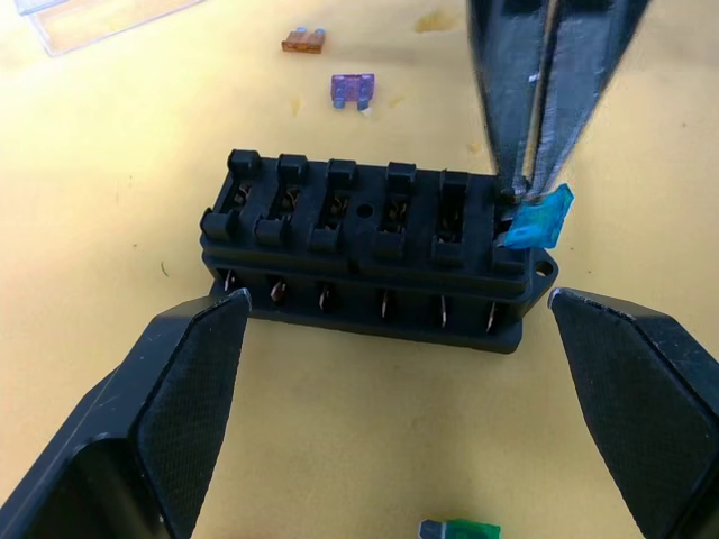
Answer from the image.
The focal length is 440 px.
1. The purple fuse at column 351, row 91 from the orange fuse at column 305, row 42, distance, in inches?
1.9
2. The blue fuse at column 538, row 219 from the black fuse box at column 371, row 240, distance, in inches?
1.7
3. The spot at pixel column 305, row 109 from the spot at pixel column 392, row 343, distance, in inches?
4.5
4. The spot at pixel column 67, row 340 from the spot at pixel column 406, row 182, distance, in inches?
4.7
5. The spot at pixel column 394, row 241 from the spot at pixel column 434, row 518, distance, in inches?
2.8
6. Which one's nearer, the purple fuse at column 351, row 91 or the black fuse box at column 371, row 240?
black fuse box
